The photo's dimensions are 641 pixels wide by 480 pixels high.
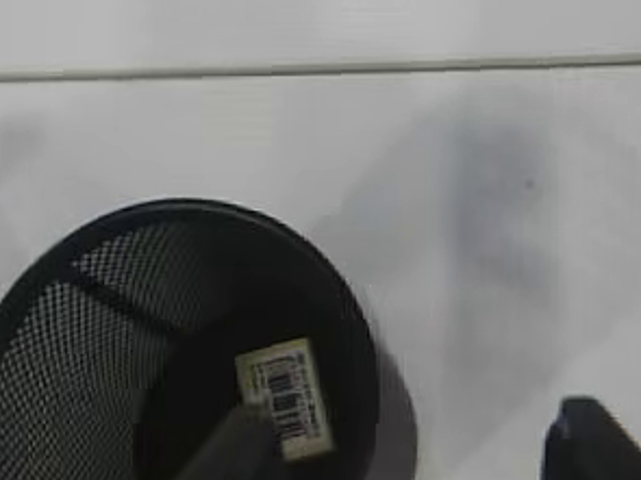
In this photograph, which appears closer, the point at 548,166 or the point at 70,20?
the point at 548,166

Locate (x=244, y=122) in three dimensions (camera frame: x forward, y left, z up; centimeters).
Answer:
(33.8, 2.4, 3.7)

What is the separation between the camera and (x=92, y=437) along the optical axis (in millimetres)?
277

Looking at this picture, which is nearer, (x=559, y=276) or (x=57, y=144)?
(x=559, y=276)

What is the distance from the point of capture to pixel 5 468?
22.5 cm

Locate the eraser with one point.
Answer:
(285, 392)

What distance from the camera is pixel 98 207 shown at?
1.109 ft

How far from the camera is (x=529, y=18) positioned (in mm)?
330

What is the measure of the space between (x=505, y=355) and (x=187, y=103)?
5.04 inches

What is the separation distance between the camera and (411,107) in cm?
32.9

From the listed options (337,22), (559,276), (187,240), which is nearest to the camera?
(187,240)

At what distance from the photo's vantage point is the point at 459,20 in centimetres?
33.4

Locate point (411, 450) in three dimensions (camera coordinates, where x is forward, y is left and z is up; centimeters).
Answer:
(30.1, -2.6, -5.9)

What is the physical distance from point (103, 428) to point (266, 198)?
0.086m

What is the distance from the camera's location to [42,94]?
35.2 cm

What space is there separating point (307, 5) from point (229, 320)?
0.107 meters

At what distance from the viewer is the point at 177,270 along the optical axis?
26.3 centimetres

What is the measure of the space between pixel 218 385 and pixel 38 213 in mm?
84
